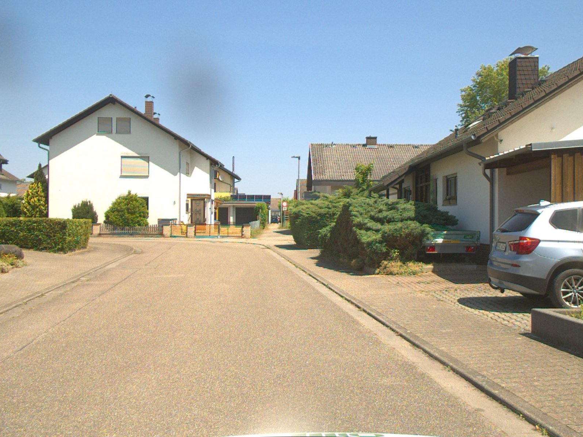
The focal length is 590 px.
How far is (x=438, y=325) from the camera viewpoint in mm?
8280

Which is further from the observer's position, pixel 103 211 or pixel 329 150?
pixel 329 150

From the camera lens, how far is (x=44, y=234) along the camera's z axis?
21267 millimetres

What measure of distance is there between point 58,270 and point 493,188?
12170mm

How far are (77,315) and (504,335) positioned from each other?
643 cm

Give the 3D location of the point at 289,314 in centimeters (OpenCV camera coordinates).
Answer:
(-4, 144, 925)

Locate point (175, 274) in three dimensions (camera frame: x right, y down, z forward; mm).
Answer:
(-3018, 1393, 15394)

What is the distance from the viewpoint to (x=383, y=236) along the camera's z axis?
15.2m

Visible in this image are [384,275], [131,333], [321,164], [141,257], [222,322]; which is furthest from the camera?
[321,164]

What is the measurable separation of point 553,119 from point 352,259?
672 cm

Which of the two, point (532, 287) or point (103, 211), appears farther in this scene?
point (103, 211)

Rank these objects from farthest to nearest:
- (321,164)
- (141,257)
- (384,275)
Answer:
(321,164) > (141,257) > (384,275)

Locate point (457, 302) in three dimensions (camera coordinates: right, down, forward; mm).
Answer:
(2877, 1392, 10147)

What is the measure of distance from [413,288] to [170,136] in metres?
33.0

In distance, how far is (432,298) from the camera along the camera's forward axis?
35.3 ft

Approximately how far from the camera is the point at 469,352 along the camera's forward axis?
6.65 m

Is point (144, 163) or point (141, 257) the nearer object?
point (141, 257)

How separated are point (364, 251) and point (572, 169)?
6.14 meters

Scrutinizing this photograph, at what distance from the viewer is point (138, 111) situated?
41772mm

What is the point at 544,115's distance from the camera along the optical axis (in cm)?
1539

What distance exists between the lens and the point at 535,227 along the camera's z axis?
909 cm

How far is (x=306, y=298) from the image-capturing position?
36.7 ft

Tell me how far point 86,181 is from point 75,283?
2983 cm
